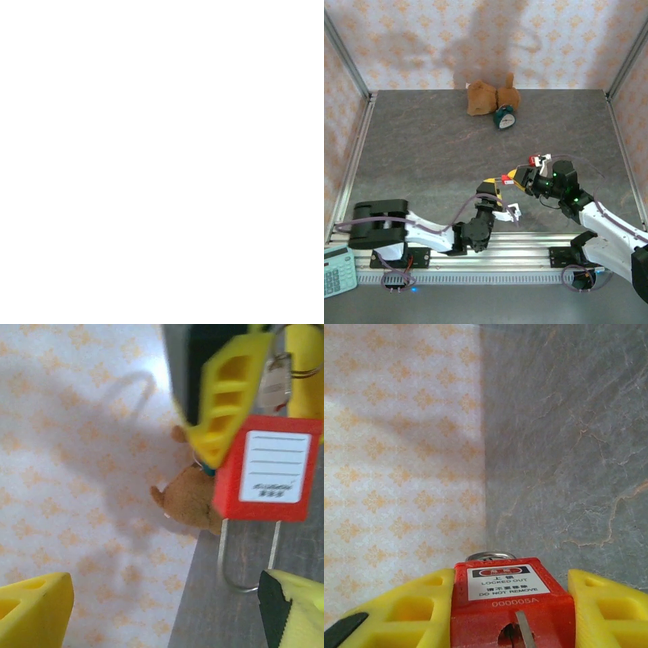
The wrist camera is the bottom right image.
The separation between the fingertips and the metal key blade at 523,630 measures 0.9 in.
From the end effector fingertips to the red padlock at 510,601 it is 0.7 in.
